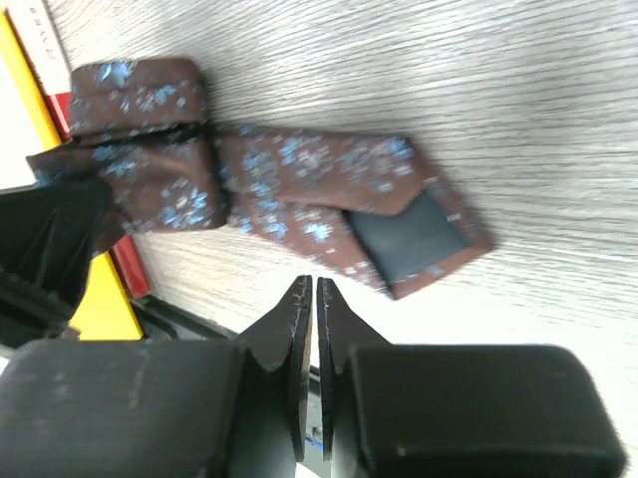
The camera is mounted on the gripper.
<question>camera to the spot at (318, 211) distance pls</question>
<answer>19.5 centimeters.</answer>
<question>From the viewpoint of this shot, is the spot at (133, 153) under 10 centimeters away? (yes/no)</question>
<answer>No.</answer>
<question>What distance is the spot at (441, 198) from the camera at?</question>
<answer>16.0 centimeters.</answer>
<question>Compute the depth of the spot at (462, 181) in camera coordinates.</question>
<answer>15.2 centimeters.</answer>
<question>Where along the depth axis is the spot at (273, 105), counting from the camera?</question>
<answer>19.9 centimeters.</answer>
